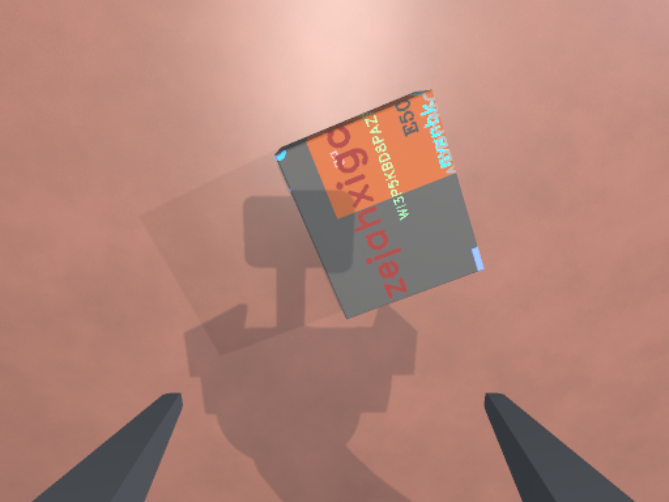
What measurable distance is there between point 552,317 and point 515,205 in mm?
80

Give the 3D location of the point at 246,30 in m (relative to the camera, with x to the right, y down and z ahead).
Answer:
(-0.043, -0.107, 0.200)

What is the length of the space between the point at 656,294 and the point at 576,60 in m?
0.154

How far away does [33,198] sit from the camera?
224 mm

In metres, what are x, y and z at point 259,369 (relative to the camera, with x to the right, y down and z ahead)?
(-0.049, 0.077, 0.266)

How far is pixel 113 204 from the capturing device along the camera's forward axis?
0.227 meters

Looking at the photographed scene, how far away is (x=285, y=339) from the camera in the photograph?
0.259m

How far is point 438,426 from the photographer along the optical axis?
0.942 feet

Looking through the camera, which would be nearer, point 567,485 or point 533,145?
point 567,485

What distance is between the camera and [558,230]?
241mm

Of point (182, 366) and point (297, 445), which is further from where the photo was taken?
point (297, 445)

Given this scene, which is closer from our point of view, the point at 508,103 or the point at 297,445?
the point at 508,103

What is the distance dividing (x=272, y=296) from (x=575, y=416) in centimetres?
22.8

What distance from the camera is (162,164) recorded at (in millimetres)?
220

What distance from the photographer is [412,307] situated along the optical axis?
25.5 cm

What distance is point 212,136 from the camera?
0.216m

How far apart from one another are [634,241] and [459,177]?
0.116m
